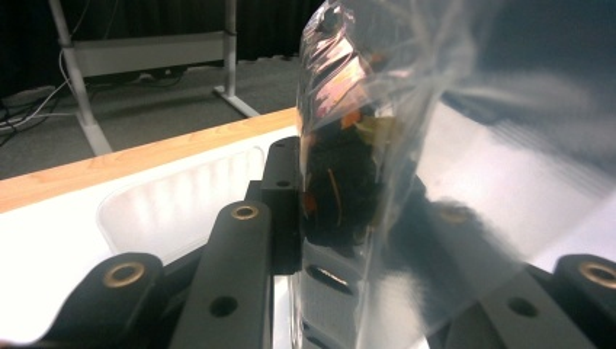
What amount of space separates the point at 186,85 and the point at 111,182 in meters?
1.90

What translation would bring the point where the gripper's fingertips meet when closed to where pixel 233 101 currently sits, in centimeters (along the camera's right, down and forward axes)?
(-44.9, -43.3, 176.4)

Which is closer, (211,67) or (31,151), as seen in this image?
(31,151)

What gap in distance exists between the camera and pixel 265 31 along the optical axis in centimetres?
231.6

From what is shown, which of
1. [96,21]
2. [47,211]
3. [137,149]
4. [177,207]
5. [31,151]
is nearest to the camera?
[177,207]

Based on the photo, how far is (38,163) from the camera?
1277 millimetres

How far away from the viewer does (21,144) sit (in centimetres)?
135.2

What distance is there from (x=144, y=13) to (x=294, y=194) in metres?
2.02

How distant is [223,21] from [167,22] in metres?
0.32

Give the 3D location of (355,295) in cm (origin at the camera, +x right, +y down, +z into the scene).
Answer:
(1.2, 3.1, 8.1)

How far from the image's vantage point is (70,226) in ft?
0.89

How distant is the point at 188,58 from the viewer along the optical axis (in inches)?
66.06

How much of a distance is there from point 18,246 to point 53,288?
0.06m

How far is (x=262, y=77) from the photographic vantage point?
88.54 inches

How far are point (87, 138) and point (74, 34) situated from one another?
56.0 cm

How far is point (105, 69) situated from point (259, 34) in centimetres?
115.4

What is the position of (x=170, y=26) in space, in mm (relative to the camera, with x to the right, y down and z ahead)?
(-795, -855, 1812)

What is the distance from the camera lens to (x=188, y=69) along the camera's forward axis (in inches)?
87.01

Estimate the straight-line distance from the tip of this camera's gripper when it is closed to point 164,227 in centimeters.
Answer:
14.8

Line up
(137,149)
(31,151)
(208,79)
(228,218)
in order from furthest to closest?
1. (208,79)
2. (31,151)
3. (137,149)
4. (228,218)

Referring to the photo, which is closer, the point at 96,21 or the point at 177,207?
the point at 177,207

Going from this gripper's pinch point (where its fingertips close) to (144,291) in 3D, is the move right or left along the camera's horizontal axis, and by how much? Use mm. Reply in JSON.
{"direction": "left", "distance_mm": 33}

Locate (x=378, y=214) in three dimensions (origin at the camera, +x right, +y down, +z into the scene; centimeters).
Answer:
(1.7, 0.9, 7.4)

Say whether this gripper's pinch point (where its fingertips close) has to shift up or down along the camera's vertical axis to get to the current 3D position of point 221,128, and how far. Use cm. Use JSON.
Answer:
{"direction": "up", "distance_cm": 6.2}

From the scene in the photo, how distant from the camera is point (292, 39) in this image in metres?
2.52

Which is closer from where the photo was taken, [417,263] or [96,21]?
[417,263]

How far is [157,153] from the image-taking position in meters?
0.39
